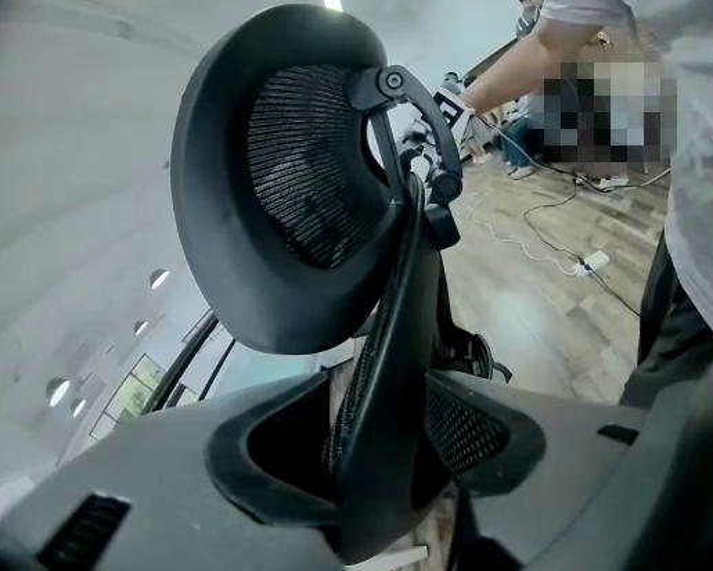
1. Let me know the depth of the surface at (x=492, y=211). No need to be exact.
The camera is 2.3m from the surface at (x=492, y=211).
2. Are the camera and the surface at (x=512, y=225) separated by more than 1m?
yes
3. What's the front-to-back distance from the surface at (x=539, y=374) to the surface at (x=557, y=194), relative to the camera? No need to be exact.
The gap is 0.7m.
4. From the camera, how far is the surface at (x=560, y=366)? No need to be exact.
The surface at (x=560, y=366) sits about 0.9m away.
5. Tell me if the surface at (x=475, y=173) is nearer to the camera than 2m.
no
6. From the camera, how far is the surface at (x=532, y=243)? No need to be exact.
Its depth is about 1.6m.
